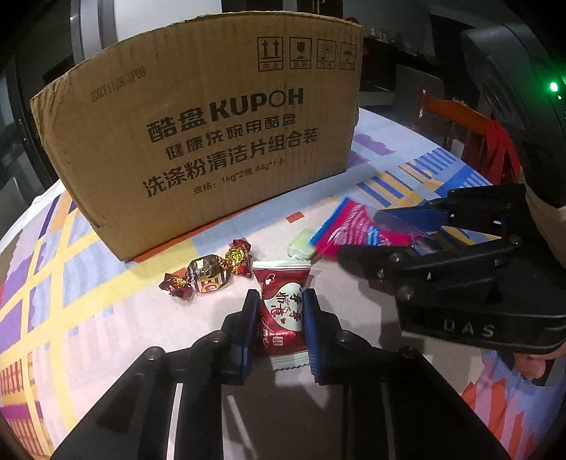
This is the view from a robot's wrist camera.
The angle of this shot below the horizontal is 48 deg.
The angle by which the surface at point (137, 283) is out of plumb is 90 deg.
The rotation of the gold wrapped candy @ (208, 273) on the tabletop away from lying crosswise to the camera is 33 deg.
